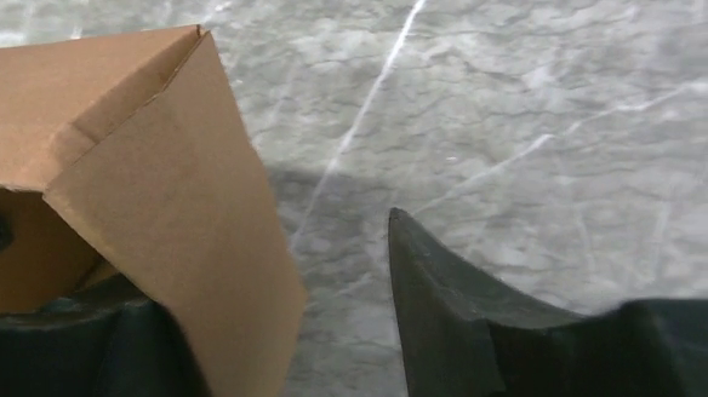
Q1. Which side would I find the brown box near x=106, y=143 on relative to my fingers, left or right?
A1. Left

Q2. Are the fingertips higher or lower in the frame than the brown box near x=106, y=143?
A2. Lower

